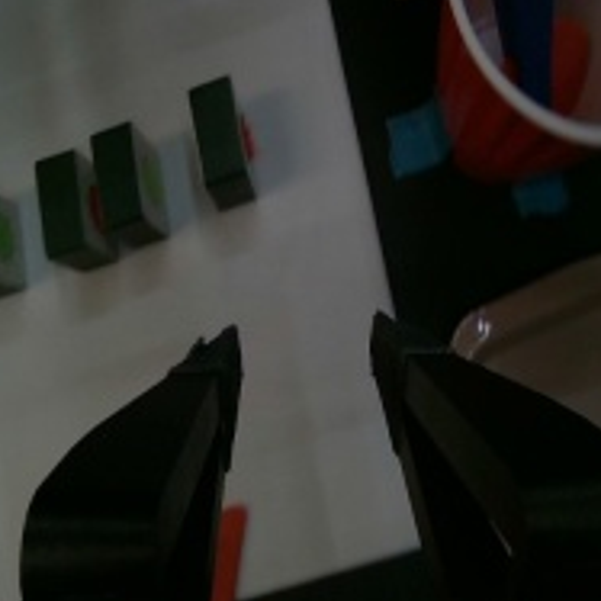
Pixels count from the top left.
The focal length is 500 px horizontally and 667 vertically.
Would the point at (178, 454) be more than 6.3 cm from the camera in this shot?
Yes
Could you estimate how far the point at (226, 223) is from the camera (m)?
0.260 m
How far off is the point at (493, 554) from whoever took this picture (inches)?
4.2 in
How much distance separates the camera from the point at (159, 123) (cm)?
26.7 cm
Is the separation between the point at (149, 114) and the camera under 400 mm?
Yes
